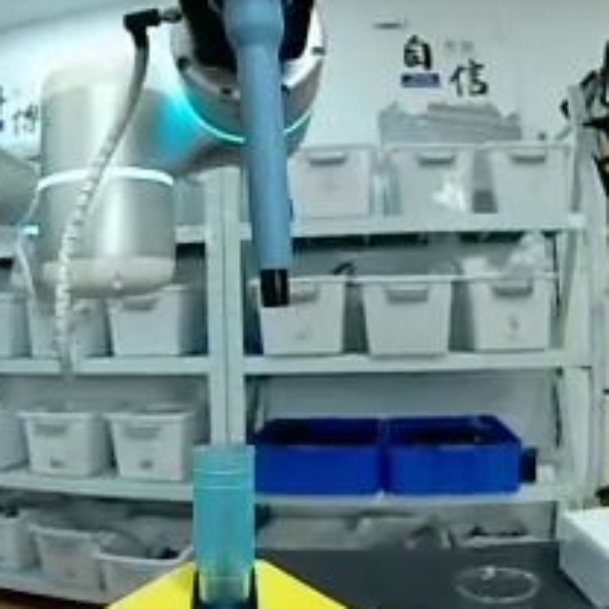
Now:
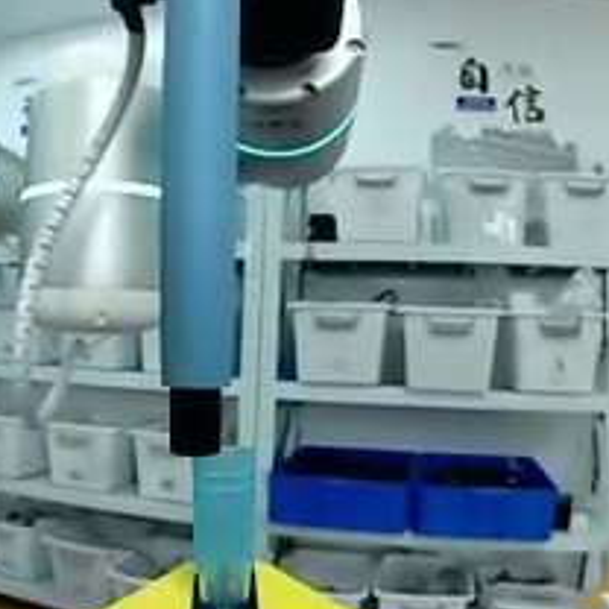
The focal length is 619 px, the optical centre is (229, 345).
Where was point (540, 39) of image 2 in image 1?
[480, 15]
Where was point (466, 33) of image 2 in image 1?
[409, 13]
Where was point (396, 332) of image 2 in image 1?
[355, 302]
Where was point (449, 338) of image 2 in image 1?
[406, 304]
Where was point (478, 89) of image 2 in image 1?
[422, 66]
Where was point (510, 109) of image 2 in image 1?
[454, 84]
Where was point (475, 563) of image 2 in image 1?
[448, 521]
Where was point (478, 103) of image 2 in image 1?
[423, 80]
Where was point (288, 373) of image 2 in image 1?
[254, 347]
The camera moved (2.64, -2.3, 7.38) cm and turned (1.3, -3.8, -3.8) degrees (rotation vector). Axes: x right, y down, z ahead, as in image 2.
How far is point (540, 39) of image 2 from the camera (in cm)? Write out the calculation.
In image 1: (480, 15)
Lens distortion: too large to triangulate
Estimated depth ≈ 209.9 cm
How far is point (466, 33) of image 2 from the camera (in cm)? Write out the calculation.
In image 1: (409, 13)
Lens distortion: too large to triangulate
Estimated depth ≈ 218.9 cm
